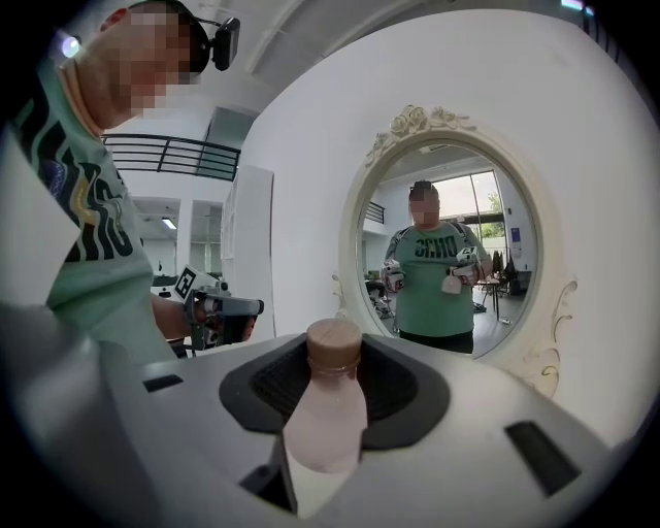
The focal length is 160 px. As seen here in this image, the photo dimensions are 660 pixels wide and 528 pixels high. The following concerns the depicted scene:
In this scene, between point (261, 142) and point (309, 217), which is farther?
point (261, 142)

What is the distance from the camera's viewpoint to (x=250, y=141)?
205.4 cm

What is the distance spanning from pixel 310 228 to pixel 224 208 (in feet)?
4.600

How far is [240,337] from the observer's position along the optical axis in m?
0.265

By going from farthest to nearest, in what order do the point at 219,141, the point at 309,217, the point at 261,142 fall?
1. the point at 219,141
2. the point at 261,142
3. the point at 309,217

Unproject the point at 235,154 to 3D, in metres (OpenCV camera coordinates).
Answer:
(-2.223, -2.460, 2.833)

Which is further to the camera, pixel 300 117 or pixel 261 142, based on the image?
pixel 261 142

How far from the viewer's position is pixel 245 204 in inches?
37.22

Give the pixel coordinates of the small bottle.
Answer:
[326, 423]

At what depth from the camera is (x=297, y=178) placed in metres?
0.775

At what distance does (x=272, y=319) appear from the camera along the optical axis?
105.0 centimetres

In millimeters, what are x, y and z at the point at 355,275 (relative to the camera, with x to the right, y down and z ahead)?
(72, 47, 480)

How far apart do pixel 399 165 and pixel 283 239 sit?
0.729 m

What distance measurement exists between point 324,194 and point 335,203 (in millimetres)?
92

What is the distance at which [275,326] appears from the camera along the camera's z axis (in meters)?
1.049

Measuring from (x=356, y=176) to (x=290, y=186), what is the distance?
1.793 feet

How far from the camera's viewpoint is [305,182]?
2.321 ft

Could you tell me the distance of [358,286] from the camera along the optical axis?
47.9 cm
